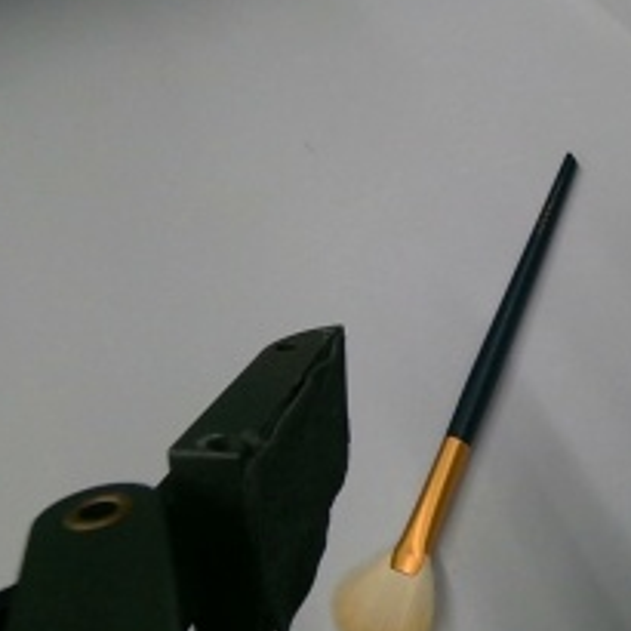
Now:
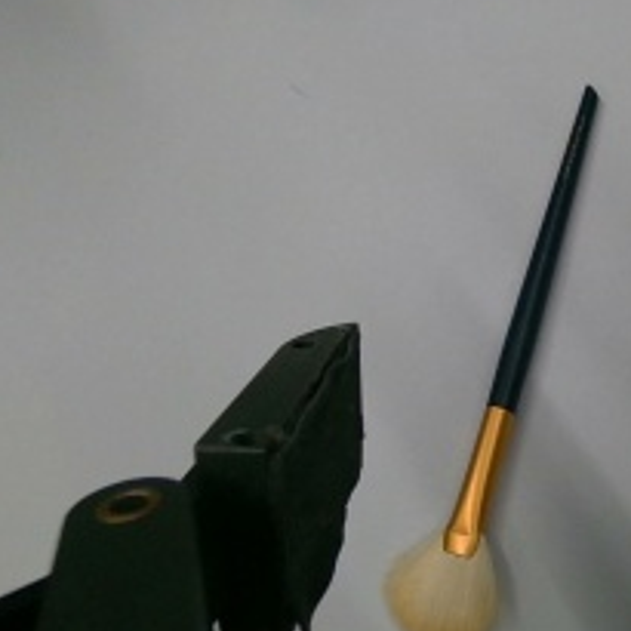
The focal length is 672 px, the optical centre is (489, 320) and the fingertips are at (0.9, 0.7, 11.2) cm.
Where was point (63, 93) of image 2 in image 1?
[108, 140]
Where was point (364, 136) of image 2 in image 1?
[364, 187]
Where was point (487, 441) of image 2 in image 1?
[441, 470]
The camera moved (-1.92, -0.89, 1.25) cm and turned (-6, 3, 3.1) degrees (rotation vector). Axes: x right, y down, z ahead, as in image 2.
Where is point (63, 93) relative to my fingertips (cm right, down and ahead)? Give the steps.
Same point in image 1: (108, 140)
Lens distortion: small
With the camera's turn undone = (108, 140) rotated by (6, -3, -3.1) degrees = (34, 78)
Parallax in x = 34 - 63 = -29 px
Pixels from centre = 34 - 489 = -455 px
Depth = (focal length · move right - pixels from centre · move ahead) / parallax = (672 · (-1.92) - (-455) · 1.25) / (-29) = (-1290.24 - (-568.75)) / (-29) = -721.49 / (-29) = 24.9 cm
Right of the camera ≈ -16.0 cm
Down from the camera ≈ -8.5 cm
Offset = (right, down, depth) - fingertips = (-16.0, -8.5, 24.9) - (0.9, 0.7, 11.2) = (-16.9, -9.2, 13.7) cm
Is that point where the fingertips would close? no
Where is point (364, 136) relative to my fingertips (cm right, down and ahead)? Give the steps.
Same point in image 1: (364, 187)
Lens distortion: small
With the camera's turn undone = (364, 187) rotated by (6, -3, -3.1) degrees = (314, 118)
Parallax in x = 314 - 364 = -50 px
Pixels from centre = 314 - 489 = -175 px
Depth = (focal length · move right - pixels from centre · move ahead) / parallax = (672 · (-1.92) - (-175) · 1.25) / (-50) = (-1290.24 - (-218.75)) / (-50) = -1071.49 / (-50) = 21.4 cm
Right of the camera = (x - centre x) · depth / focal length = (364 - 489) · 21.4 / 672 = -4.0 cm
Down from the camera = (y - centre y) · depth / focal length = (136 - 320) · 21.4 / 672 = -5.9 cm
Offset = (right, down, depth) - fingertips = (-4.0, -5.9, 21.4) - (0.9, 0.7, 11.2) = (-4.9, -6.6, 10.2) cm
Is that point where the fingertips would close? no
